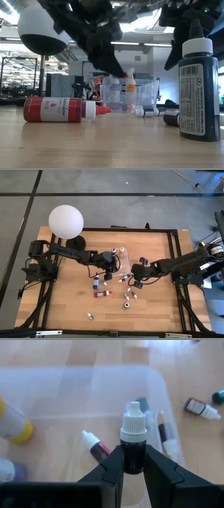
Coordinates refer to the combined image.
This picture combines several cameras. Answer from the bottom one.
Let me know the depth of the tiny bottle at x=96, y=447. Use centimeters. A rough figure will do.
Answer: 17
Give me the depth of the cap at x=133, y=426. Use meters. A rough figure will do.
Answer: 0.09
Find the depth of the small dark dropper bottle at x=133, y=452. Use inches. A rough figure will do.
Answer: 4
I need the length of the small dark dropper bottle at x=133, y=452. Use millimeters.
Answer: 46
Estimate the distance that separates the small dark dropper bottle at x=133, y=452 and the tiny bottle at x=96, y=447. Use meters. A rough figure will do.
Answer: 0.09
